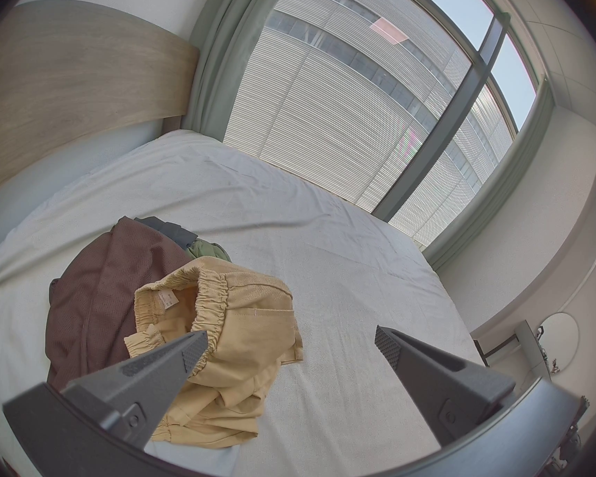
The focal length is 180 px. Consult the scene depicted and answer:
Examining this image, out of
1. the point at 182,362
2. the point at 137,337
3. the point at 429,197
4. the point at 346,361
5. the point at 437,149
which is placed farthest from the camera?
the point at 429,197

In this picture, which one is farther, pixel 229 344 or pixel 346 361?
pixel 346 361

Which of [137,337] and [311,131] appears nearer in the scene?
[137,337]

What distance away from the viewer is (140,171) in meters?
0.429

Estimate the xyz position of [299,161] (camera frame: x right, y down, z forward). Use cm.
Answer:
(1.5, -54.3, 122.2)

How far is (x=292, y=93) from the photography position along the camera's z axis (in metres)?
0.936

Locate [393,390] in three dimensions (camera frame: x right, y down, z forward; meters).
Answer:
(0.235, 0.363, 0.322)

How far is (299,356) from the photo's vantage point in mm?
299

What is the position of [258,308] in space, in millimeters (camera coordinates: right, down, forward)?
(-40, 71, 173)

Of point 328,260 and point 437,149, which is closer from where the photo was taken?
point 328,260

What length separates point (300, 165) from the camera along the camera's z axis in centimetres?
123.5

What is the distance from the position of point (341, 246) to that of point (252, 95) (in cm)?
104.2

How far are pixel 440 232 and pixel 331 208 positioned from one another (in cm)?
145.9

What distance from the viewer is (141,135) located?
0.599 m

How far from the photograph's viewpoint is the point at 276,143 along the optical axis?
3.694 ft

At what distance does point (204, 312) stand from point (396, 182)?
1616mm

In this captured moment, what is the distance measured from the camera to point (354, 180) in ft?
4.417

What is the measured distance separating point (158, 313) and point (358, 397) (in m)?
0.399

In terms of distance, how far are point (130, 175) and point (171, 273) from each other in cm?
48.5

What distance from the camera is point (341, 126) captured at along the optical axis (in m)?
1.090

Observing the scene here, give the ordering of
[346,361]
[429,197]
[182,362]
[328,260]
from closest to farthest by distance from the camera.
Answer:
1. [182,362]
2. [346,361]
3. [328,260]
4. [429,197]

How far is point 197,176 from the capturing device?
1.857 ft

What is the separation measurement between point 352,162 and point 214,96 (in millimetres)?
1008
